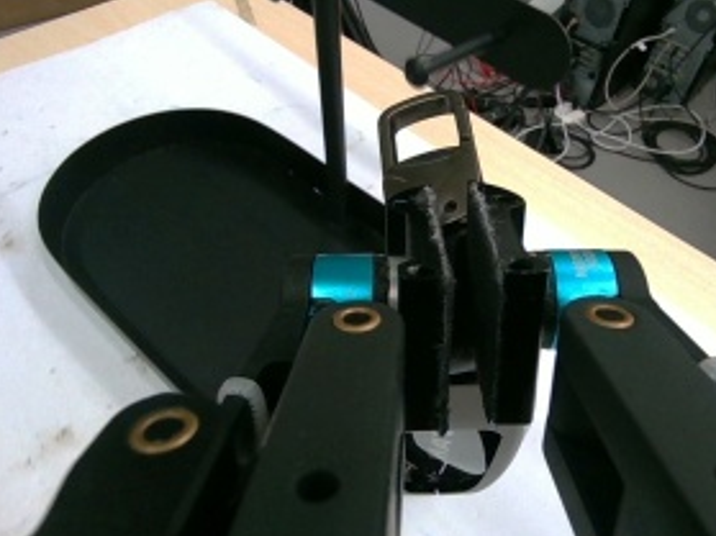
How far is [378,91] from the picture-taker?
1.543 ft

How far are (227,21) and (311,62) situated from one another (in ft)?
0.33

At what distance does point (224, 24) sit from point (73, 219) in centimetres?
25.5

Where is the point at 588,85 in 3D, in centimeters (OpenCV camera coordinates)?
(60.2, -47.5, 139.9)

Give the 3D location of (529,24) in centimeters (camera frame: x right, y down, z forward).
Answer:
(4.9, -7.0, 15.4)

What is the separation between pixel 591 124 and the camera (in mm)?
1452

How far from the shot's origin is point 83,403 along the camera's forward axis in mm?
297

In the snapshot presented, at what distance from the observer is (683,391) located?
5.9 centimetres

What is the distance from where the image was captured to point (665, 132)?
143.3 centimetres

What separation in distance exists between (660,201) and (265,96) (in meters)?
1.15

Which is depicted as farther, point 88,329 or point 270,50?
point 270,50

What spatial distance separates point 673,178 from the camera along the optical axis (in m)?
1.32

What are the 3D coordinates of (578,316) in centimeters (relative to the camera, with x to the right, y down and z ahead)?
(3.0, 0.7, 7.3)

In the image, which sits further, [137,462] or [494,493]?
[494,493]

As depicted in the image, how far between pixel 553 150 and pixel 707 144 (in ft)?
1.39

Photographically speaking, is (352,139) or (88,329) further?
(352,139)

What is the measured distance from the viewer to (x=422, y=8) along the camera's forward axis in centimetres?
18.2

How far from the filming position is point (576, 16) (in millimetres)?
1320

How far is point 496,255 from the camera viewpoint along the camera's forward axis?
0.09 m

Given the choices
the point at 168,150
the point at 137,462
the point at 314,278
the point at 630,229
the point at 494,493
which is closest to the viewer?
the point at 137,462

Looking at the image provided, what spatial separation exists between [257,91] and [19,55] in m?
0.22

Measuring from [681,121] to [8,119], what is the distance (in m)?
1.55

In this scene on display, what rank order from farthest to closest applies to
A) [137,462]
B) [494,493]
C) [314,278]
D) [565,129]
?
[565,129]
[494,493]
[314,278]
[137,462]
